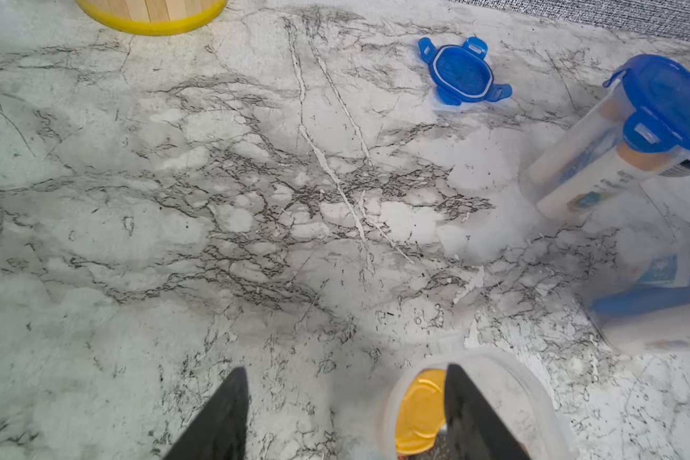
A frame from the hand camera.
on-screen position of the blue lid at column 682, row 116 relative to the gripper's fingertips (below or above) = Above.
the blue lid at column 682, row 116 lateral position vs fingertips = Right 24.7 centimetres.
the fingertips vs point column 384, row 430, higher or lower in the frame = Higher.
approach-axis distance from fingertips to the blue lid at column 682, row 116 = 18.3 centimetres.
